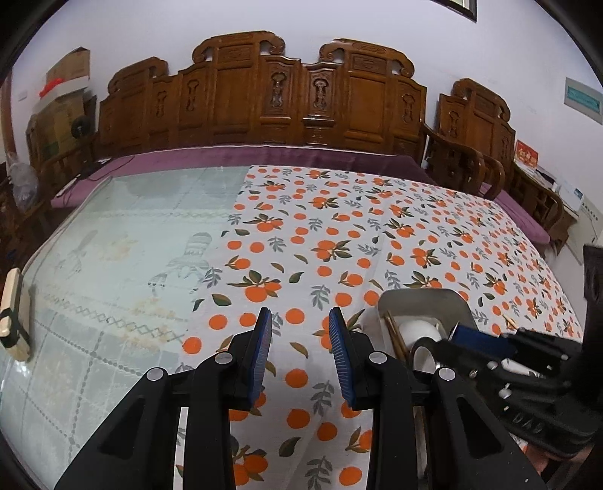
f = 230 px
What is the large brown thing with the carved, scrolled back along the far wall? It is a carved wooden sofa with a purple seat.
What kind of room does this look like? It looks like a room in a home, with wooden seating around a covered table.
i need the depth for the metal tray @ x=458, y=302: 0.225 meters
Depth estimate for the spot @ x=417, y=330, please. 0.225 meters
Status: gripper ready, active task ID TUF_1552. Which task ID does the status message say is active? TUF_1552
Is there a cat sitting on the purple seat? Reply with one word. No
